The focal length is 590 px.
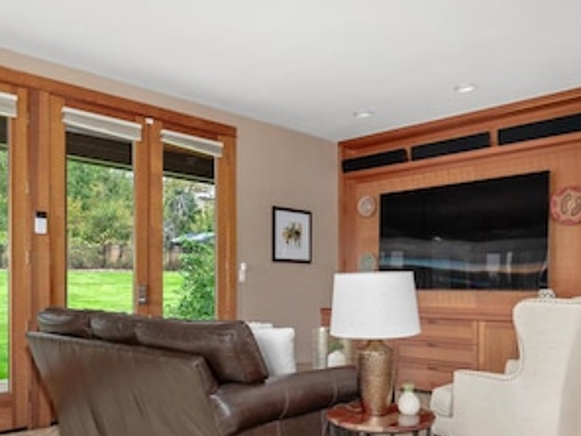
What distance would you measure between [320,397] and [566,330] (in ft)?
4.25

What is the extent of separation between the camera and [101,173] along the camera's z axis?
189 inches

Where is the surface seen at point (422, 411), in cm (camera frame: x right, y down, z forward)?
(57, 84, 244)

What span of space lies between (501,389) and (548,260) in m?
2.59

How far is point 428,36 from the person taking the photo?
13.5ft

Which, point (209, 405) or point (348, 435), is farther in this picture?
point (348, 435)

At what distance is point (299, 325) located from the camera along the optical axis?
626 centimetres

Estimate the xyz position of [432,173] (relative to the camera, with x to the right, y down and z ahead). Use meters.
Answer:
(1.48, -0.43, 6.28)

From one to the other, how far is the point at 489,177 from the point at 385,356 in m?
3.84

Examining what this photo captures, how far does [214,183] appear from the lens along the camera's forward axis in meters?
5.67

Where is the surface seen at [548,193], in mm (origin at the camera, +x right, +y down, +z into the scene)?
(2300, -188, 5379)

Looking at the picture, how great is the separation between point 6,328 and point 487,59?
400 cm

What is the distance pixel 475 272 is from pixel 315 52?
274 cm

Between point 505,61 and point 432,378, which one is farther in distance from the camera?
point 432,378

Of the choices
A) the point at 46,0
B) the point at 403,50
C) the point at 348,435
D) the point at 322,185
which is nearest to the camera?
the point at 348,435

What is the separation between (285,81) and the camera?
5027mm

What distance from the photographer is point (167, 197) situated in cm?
523

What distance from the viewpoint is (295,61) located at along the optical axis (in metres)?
4.59

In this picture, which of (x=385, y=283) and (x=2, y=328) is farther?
(x=2, y=328)

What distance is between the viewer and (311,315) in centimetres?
640

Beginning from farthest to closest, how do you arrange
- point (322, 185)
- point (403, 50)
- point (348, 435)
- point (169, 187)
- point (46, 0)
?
point (322, 185), point (169, 187), point (403, 50), point (46, 0), point (348, 435)

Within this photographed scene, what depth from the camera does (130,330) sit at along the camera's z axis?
2742 millimetres

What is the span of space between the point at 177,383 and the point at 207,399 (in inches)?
6.9
